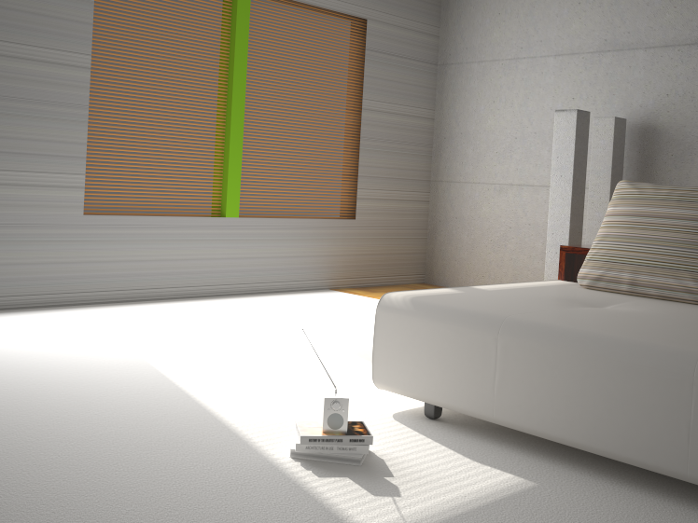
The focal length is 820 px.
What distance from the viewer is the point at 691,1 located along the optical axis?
21.8 feet

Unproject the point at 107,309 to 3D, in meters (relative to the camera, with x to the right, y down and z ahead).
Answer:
(-1.74, 0.34, 6.00)

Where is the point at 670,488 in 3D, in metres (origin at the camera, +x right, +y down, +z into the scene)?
(1.13, 0.80, 2.96)

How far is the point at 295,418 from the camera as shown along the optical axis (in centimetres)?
355

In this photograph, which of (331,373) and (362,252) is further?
(362,252)

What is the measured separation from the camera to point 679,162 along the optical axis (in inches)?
266

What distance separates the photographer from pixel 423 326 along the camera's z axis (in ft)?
11.6

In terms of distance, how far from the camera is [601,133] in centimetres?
687

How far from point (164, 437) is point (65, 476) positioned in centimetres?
51

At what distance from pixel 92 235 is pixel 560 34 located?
14.8 ft

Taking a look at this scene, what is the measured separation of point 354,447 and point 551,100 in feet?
17.7

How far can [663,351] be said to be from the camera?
2.82m

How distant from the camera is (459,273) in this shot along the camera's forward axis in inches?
332

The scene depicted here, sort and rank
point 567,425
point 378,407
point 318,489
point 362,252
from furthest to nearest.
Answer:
1. point 362,252
2. point 378,407
3. point 567,425
4. point 318,489

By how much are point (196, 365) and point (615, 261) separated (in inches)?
88.7

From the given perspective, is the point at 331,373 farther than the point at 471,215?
No

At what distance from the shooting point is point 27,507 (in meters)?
2.48

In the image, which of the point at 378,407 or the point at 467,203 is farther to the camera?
the point at 467,203

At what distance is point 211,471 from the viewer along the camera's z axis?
286cm

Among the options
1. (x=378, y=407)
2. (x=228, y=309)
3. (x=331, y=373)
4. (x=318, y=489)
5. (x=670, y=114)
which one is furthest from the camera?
(x=670, y=114)

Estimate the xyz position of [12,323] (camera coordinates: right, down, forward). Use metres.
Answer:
(-2.13, 0.39, 5.26)

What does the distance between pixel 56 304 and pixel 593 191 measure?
4376mm

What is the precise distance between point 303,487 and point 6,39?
162 inches
